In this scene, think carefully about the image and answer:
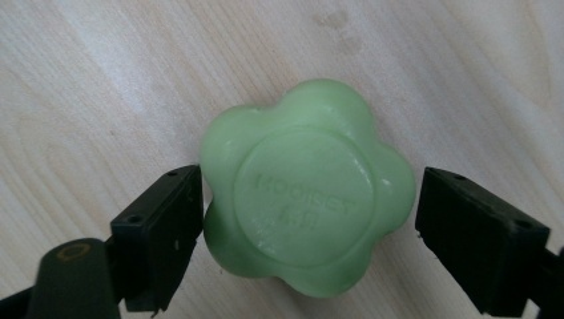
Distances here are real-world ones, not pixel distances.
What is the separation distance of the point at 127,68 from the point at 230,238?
0.075 meters

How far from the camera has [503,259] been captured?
0.062 m

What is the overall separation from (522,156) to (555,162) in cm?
1.3

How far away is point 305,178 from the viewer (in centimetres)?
7.7

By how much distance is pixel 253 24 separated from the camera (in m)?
0.105

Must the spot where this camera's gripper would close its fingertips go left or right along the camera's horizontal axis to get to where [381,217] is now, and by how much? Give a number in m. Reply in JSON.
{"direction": "right", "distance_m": 0.019}

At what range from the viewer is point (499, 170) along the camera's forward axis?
0.366 ft

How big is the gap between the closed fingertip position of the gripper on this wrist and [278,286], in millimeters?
47

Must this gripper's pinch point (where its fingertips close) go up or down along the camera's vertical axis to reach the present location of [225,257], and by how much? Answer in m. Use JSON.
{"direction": "down", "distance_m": 0.022}

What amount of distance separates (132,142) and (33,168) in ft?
0.132

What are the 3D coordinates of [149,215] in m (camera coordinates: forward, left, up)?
(0.063, 0.029, -0.012)

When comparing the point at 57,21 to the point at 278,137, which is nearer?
the point at 278,137

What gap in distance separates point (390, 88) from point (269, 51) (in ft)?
0.154

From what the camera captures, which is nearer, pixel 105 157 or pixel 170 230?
pixel 170 230

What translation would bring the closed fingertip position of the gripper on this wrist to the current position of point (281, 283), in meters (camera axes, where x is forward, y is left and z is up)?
(0.006, 0.009, -0.045)

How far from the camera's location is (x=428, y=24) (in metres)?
0.104

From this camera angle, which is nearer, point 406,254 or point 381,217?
point 381,217

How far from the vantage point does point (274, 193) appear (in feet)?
0.253

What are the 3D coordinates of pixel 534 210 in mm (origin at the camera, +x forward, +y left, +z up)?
(113, -100, -20)

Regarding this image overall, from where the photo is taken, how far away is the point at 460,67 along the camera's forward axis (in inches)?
4.19

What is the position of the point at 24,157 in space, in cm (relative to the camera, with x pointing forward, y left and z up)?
(11.1, 9.9, 0.1)

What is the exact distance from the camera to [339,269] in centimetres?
8.1

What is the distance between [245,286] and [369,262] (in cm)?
5.7

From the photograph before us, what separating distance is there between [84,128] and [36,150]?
0.83 inches

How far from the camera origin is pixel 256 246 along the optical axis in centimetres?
8.0
